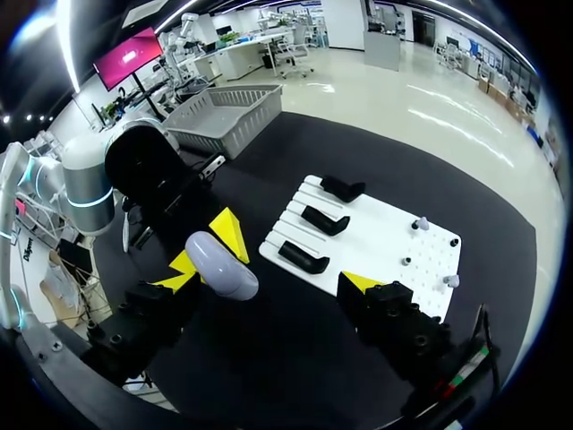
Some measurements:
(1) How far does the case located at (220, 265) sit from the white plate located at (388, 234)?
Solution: 23.4 centimetres
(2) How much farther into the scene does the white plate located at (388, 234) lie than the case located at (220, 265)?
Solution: 13.6 centimetres
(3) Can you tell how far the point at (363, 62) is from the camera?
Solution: 265.9 centimetres
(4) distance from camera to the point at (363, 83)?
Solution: 207.5 centimetres
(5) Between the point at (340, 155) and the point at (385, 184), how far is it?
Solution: 10.5 centimetres
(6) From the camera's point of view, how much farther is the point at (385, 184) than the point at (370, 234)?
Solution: 4.2 centimetres
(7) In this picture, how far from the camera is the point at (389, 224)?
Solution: 24.2 centimetres
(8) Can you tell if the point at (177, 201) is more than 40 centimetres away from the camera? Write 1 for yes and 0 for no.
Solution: 0
